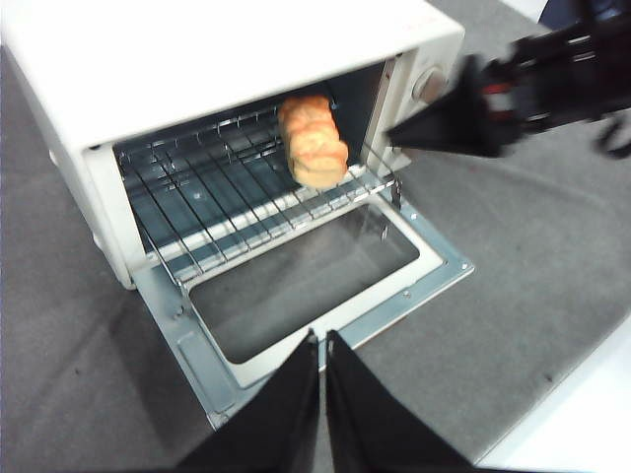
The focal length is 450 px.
To grasp the bread located at (x=316, y=152), what opening width is needed?
=> approx. 51 mm
How long is the bread located at (x=316, y=152) from one end to the other?
=> approx. 93 mm
Let me check the distance from the oven located at (x=244, y=258) to the bread located at (x=316, y=152).
=> approx. 124 mm
i need the depth for the bread located at (x=316, y=152)
=> approx. 417 mm
